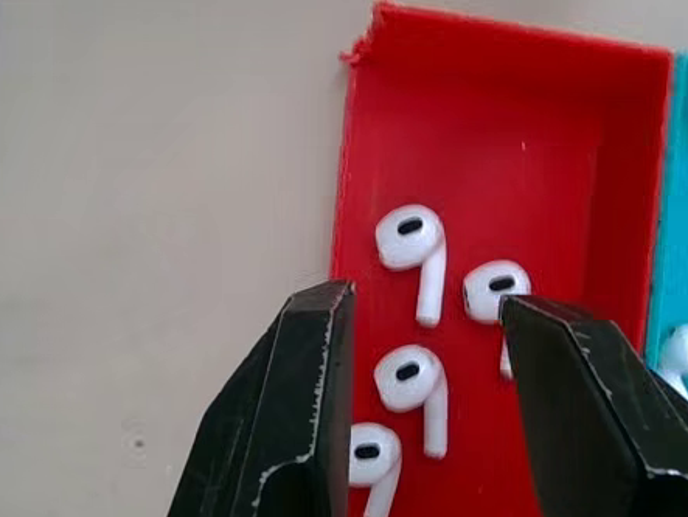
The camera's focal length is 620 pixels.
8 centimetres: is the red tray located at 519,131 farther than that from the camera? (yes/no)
Yes.
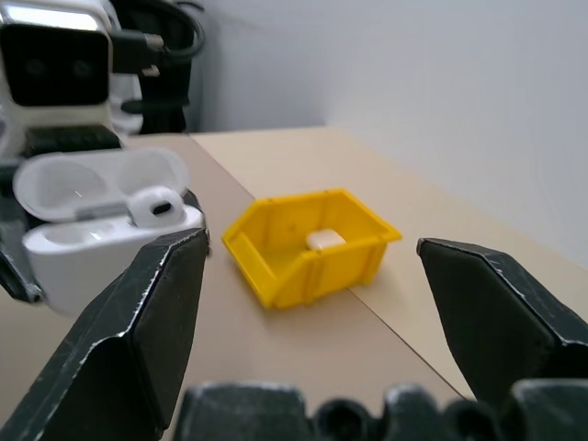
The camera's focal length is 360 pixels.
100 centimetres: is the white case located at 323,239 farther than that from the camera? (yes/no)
No.
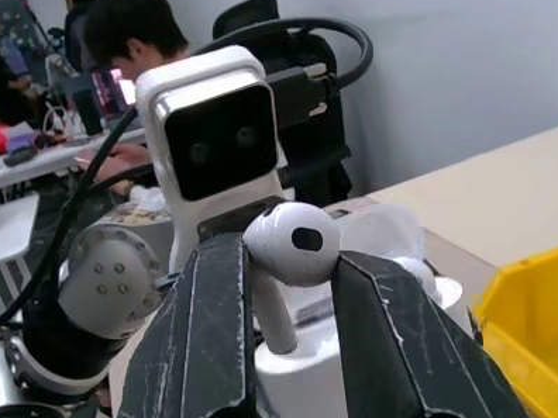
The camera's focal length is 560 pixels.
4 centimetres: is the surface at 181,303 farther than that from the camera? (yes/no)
Yes.
